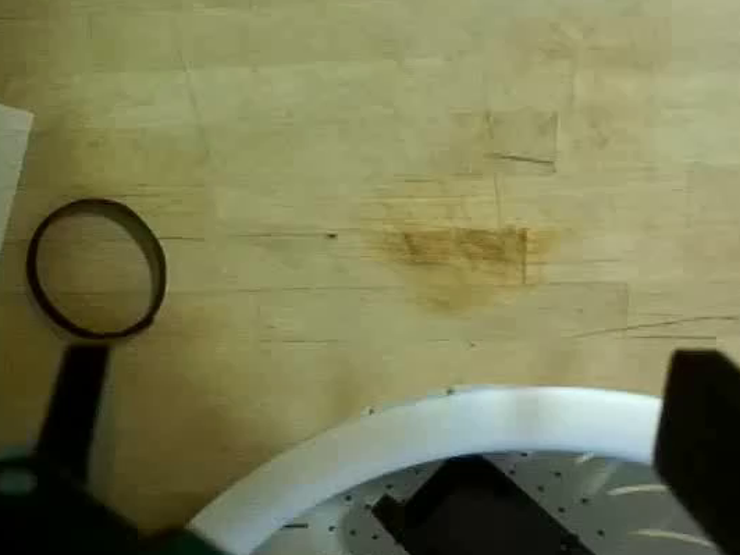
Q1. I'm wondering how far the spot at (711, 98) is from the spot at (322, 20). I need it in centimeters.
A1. That's roughly 15.0 cm.

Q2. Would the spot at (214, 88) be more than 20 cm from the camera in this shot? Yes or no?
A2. yes

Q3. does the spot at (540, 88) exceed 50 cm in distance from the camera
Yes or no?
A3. no

